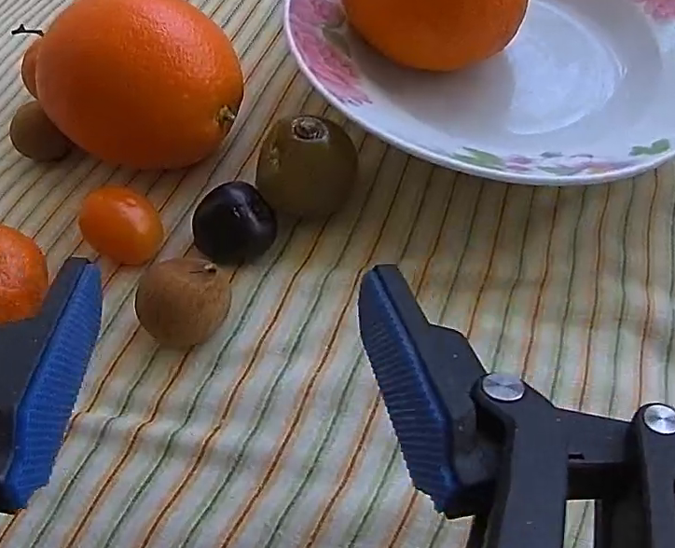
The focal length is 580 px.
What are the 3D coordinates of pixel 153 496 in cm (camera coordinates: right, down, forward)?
(-4.5, 6.2, 14.2)

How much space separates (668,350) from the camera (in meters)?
0.156

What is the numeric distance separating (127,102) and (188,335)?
2.97 inches

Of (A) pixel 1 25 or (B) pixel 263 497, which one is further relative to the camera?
(A) pixel 1 25

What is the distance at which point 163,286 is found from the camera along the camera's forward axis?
150 mm

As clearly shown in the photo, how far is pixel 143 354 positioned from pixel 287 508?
0.207ft

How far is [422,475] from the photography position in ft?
0.286

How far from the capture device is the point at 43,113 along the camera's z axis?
19.3 centimetres

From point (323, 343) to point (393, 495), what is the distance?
0.160 ft

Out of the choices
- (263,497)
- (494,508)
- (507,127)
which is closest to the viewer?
(494,508)

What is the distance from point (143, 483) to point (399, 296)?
3.48 inches

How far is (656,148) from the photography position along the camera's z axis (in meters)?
0.156

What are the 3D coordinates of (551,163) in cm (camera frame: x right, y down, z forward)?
(6.5, -2.9, 16.2)

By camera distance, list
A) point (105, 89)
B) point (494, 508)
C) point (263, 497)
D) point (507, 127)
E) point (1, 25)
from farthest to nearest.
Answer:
point (1, 25), point (507, 127), point (105, 89), point (263, 497), point (494, 508)

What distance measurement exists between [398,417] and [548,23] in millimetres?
195

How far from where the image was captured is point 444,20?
0.177 metres

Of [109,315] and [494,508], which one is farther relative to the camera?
[109,315]

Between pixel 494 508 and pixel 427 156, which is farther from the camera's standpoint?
pixel 427 156

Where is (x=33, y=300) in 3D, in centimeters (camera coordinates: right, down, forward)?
(-9.0, 1.2, 15.6)

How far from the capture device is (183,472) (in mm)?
146

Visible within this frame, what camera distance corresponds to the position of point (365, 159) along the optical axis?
0.201m

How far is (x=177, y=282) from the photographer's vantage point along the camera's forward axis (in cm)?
15.1

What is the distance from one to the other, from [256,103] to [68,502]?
0.528 feet
